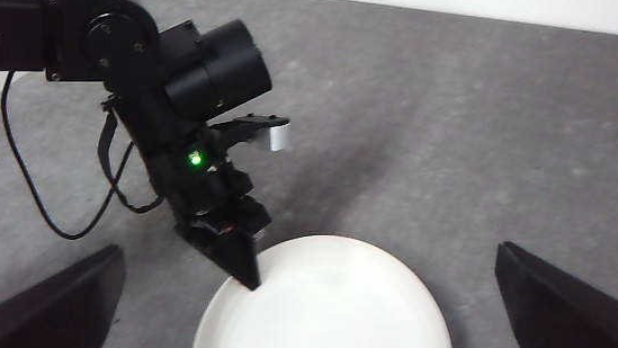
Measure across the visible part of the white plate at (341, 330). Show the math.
Actual size ≈ 20.9 cm
Edges: (200, 322), (444, 322)
Apparent size = 444 - 200 = 244 px
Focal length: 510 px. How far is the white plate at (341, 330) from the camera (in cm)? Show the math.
Distance from the camera = focal length * actual size / apparent size = 510 * 20.9 / 244 = 43.7 cm
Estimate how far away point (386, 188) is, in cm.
56.6
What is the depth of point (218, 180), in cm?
37.9
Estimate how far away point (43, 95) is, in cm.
79.3
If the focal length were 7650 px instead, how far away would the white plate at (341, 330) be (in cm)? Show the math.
Distance from the camera = focal length * actual size / apparent size = 7650 * 20.9 / 244 = 655.3 cm
